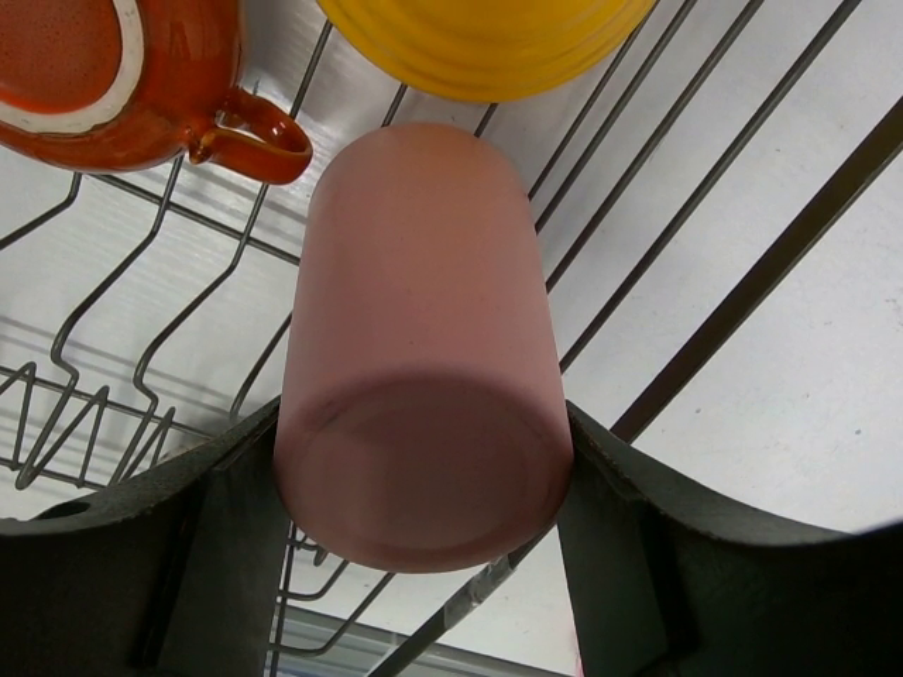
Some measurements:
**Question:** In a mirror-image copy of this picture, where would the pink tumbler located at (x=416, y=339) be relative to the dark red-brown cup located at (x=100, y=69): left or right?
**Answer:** left

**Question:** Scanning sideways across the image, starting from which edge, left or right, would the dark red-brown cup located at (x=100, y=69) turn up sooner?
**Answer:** left

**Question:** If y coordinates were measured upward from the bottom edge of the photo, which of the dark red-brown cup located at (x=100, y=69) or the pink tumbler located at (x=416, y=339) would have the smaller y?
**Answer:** the pink tumbler

